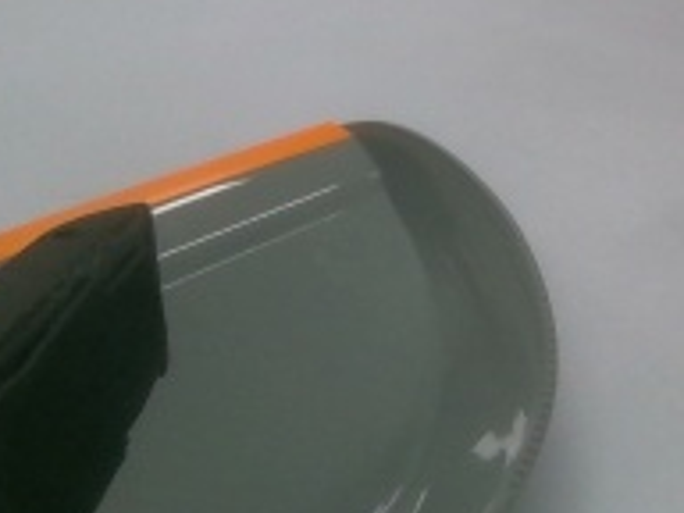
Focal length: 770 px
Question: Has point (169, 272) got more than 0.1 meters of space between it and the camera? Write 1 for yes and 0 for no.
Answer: 1

